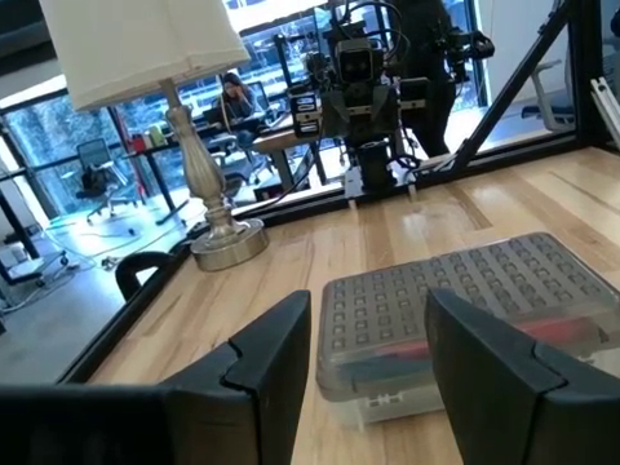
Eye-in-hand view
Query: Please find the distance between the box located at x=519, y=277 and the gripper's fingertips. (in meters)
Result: 0.236 m
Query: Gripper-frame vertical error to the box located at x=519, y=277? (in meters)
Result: down 0.077 m
